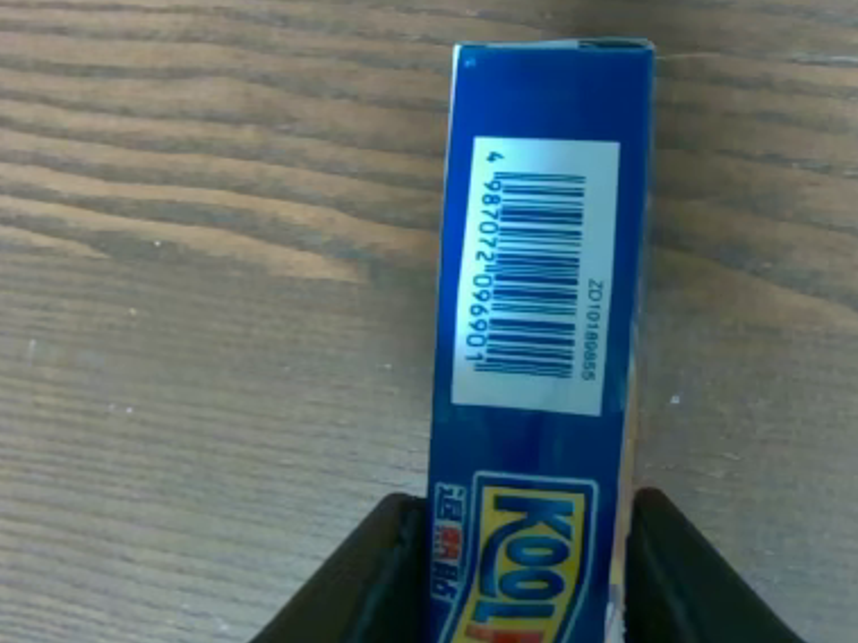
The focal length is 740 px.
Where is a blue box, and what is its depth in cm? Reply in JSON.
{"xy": [544, 207], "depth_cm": 8.4}
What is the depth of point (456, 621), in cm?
8.0
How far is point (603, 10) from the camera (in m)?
0.21
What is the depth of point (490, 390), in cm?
8.4
